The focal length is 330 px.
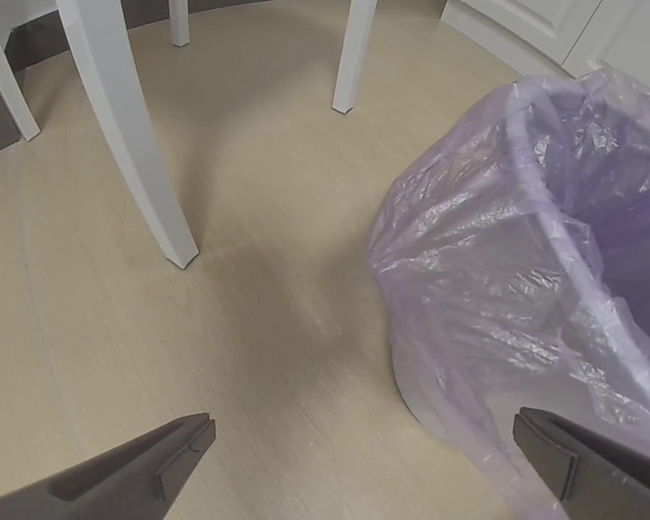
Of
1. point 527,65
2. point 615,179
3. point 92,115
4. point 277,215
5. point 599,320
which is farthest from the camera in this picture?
point 527,65

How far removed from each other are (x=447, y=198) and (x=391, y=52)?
0.69 m

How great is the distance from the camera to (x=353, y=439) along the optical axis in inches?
10.39

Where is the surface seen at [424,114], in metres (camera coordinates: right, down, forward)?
(0.169, -0.252, 0.518)

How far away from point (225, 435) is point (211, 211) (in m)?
0.23

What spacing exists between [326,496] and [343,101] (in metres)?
0.50

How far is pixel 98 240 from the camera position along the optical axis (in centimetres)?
32.7

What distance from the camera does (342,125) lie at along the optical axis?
0.47 metres

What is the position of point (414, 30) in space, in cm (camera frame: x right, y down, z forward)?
(22.2, -60.1, 72.4)

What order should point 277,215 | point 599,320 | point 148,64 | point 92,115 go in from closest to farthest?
1. point 599,320
2. point 277,215
3. point 92,115
4. point 148,64

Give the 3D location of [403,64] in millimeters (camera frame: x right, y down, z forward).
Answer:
(157, -407, 604)

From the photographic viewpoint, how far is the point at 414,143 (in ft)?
1.55

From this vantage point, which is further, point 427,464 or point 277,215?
point 277,215

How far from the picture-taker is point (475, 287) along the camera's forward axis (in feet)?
0.29

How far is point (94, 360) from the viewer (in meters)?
0.27

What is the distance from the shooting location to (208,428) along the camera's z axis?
0.309 feet

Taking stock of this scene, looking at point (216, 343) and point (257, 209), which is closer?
point (216, 343)

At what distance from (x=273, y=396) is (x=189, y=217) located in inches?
8.39

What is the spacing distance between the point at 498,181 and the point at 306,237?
0.901 ft

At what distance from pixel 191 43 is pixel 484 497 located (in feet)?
2.73

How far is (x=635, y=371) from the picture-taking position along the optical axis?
2.47 inches

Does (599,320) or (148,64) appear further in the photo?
(148,64)

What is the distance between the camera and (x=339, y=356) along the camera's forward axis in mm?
300
